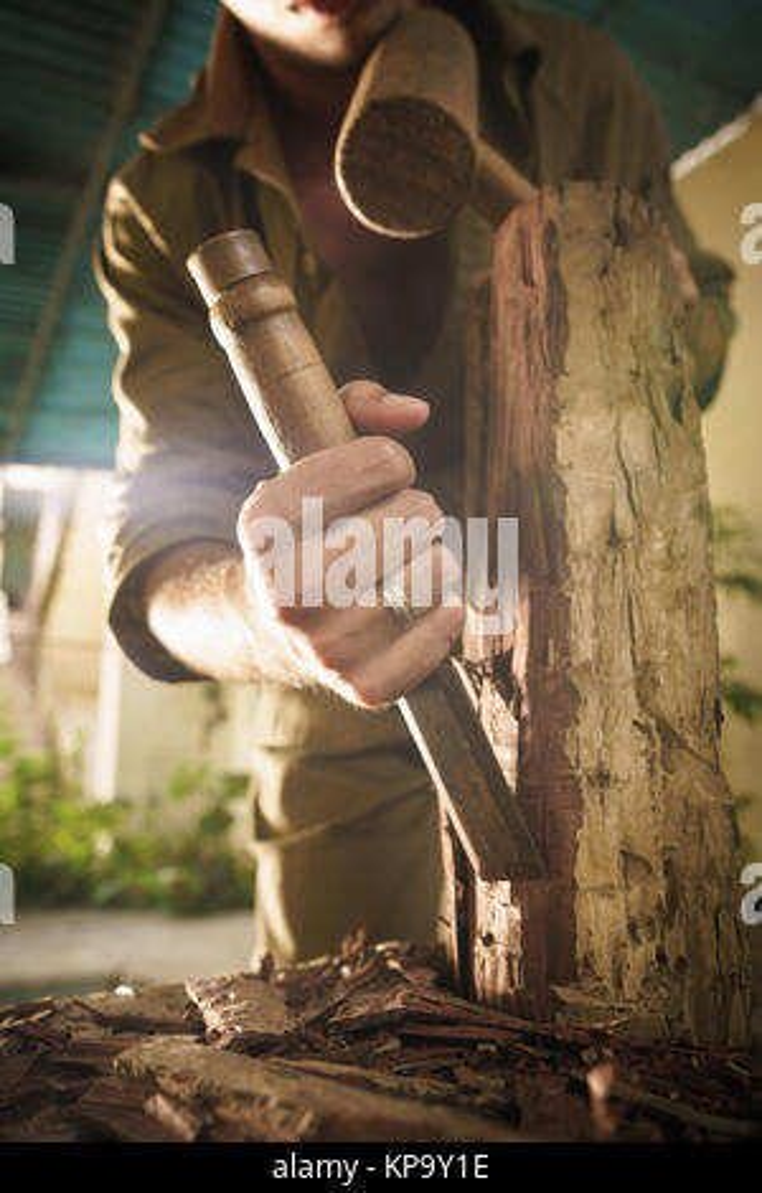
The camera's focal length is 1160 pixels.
Measured from the camera, the wooden log at (603, 633) is 0.423 m away.
From the viewpoint of this photo, the surface at (392, 97) is 0.441 m away.
The range from the camera to the surface at (621, 346) is 0.439 m.
Looking through the camera, the surface at (610, 633) is about 0.423 m away.
The distance between the lens and the surface at (570, 783) is 0.414 m.
The distance from the wooden log at (603, 633) to the surface at (570, 783) is 0.056 m.
